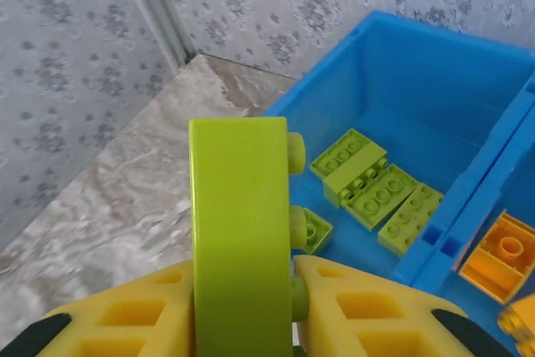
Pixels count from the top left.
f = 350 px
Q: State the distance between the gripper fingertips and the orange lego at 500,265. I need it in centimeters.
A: 22.9 cm.
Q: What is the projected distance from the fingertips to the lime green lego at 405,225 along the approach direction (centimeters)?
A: 16.6 cm.
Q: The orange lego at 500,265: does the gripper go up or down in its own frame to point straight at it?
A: Down.
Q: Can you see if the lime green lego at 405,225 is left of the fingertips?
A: No.
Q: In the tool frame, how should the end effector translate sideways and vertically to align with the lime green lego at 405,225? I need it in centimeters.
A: Right by 13.2 cm, then down by 11.8 cm.
